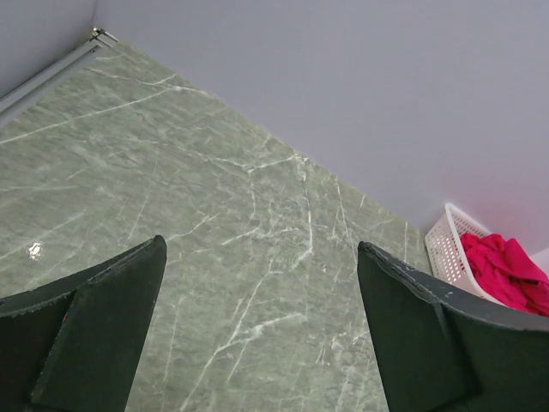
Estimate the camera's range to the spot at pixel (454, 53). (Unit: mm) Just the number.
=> 598
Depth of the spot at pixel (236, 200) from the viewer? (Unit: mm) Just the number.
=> 561
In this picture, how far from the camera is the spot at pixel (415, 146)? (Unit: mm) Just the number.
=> 734
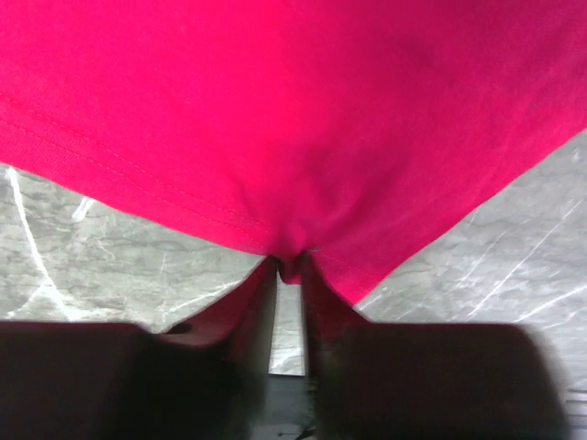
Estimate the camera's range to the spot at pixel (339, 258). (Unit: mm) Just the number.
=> 152
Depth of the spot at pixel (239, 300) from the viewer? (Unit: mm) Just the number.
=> 96
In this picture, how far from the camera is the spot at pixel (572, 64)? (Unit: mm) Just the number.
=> 104
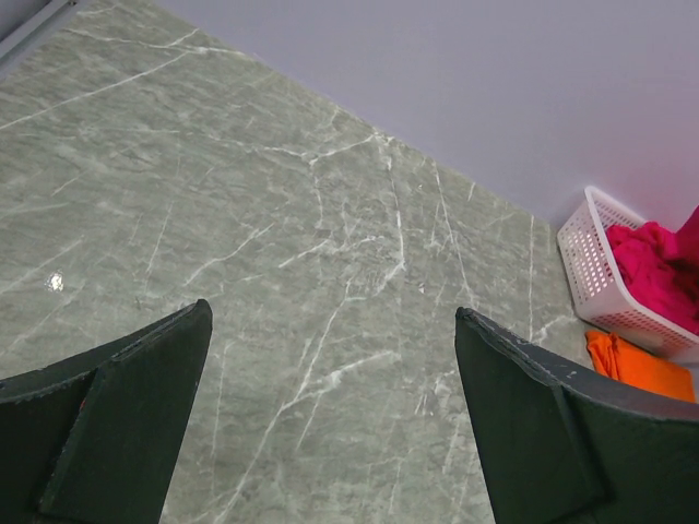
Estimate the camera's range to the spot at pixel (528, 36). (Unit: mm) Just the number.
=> 579
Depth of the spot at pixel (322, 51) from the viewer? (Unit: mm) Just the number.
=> 619
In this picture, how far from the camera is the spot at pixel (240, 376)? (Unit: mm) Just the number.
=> 380
